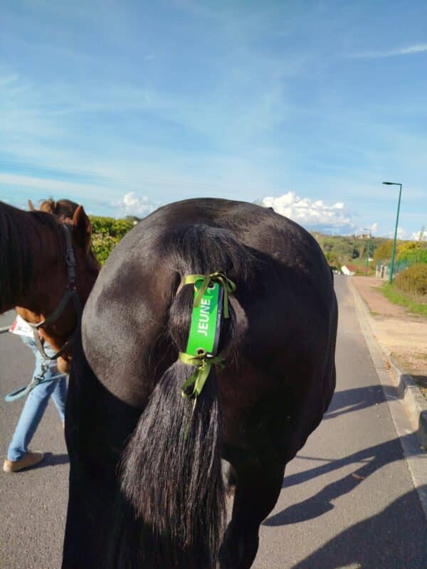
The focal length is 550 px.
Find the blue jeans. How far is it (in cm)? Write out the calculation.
Pixel: (37, 402)
Edges: (18, 459), (54, 350)
Apparent size = sqrt((54 - 18)^2 + (459 - 350)^2) = 115 px
Real size ≈ 68.0 cm
Depth = focal length * real size / apparent size = 550 * 68.0 / 115 = 325.2 cm
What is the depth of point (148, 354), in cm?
182.4
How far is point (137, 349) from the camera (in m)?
1.827
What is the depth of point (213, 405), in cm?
169.4
